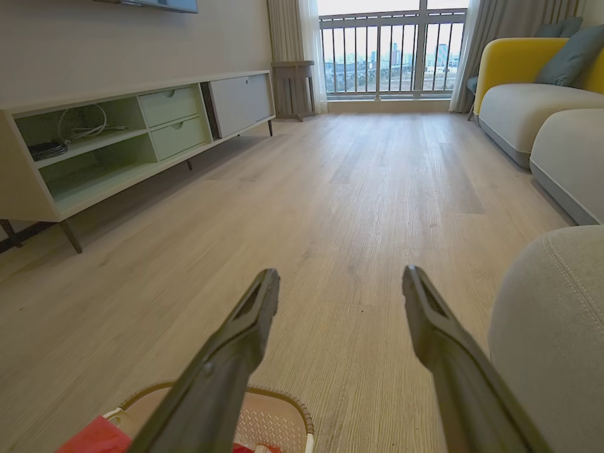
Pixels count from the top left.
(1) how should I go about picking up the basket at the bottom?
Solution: Grip it gently by the rim and keep it level so the red contents don't spill.
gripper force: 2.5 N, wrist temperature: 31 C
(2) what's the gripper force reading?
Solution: 2.5 N
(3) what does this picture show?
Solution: A gripper's view from low down in a living room, looking across the floor toward a bright window with a railing.
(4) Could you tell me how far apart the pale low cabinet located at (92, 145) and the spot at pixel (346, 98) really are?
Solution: Roughly 3.43 m
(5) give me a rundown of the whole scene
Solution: It's a tidy living room with a light wood-look floor, a low media cabinet along the left wall and a pale sofa with a yellow section on the right. Curtains frame a glass opening with a railing at the far end. A woven-looking basket with something red in it sits in the foreground by the gripper.
